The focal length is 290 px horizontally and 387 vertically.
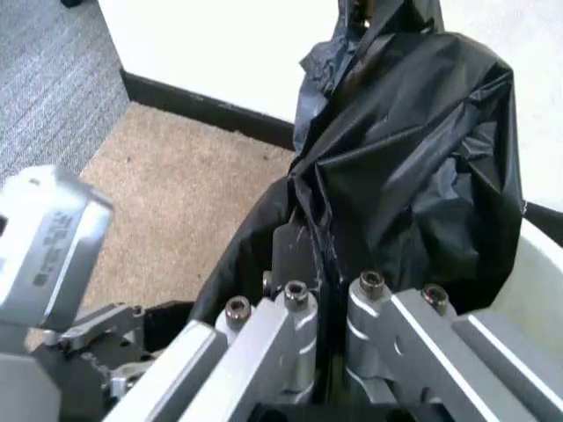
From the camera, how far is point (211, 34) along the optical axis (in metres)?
0.478

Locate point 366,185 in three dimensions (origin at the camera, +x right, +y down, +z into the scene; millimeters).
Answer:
(40, -9, 130)

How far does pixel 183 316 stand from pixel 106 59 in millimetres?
726

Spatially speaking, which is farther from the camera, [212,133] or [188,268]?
[212,133]

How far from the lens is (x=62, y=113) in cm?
64.0

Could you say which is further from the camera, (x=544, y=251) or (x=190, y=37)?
(x=190, y=37)

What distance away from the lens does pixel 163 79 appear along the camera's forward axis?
586mm

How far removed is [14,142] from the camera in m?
0.597

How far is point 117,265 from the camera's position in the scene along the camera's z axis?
1.543ft

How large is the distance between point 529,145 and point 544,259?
0.980ft

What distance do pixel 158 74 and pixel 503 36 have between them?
573 millimetres

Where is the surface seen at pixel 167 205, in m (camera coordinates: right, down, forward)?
(-0.206, -0.010, 0.523)

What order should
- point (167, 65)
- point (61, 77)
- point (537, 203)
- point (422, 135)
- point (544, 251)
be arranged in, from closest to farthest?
point (422, 135)
point (544, 251)
point (537, 203)
point (167, 65)
point (61, 77)

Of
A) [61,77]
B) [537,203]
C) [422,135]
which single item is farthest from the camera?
[61,77]

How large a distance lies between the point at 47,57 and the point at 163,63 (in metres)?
0.421

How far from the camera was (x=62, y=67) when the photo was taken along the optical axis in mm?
714

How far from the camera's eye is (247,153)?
1.876 feet

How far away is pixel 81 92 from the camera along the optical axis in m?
0.671

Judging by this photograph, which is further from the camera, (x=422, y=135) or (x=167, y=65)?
(x=167, y=65)

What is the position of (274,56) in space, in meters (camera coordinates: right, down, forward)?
(-0.009, -0.190, 0.463)

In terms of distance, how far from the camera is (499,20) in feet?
1.073

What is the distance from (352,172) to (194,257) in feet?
1.301

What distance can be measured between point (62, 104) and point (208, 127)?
1.186 ft
